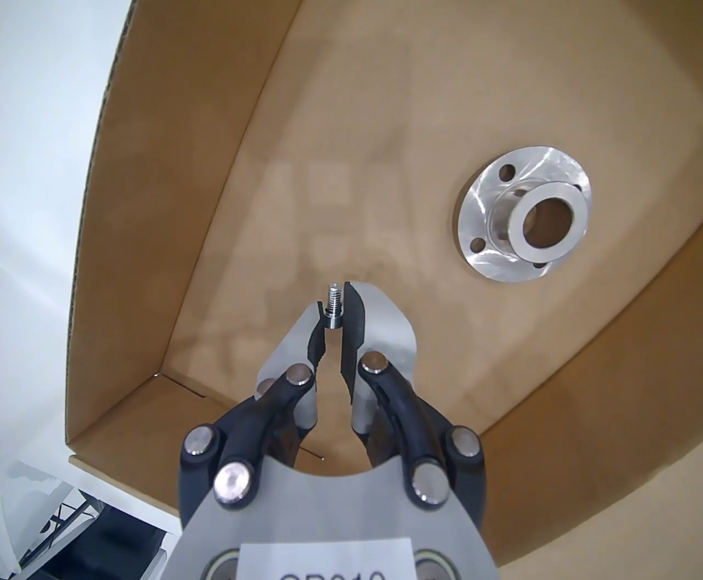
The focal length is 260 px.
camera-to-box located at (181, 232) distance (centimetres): 10.8
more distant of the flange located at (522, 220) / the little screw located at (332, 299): little screw
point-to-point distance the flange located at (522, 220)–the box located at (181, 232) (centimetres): 13.4
